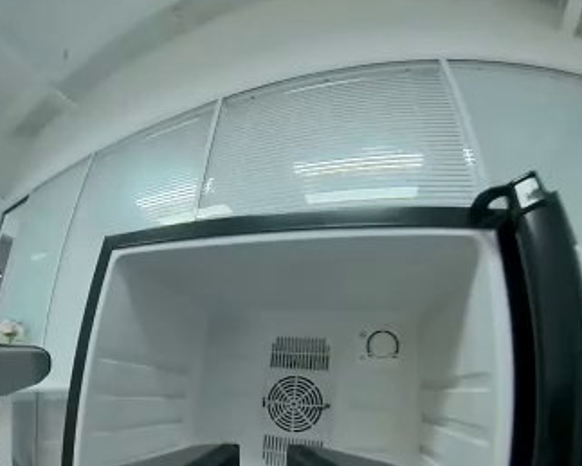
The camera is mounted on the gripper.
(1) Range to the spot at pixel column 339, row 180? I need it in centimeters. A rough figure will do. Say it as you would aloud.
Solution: one hundred one centimetres
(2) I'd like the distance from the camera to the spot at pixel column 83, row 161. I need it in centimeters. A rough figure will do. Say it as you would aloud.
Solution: one hundred seventy-nine centimetres
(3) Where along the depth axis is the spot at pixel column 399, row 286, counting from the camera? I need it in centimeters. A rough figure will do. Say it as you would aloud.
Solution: twenty-six centimetres
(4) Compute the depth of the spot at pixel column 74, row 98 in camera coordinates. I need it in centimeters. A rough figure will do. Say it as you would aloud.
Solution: two hundred forty centimetres
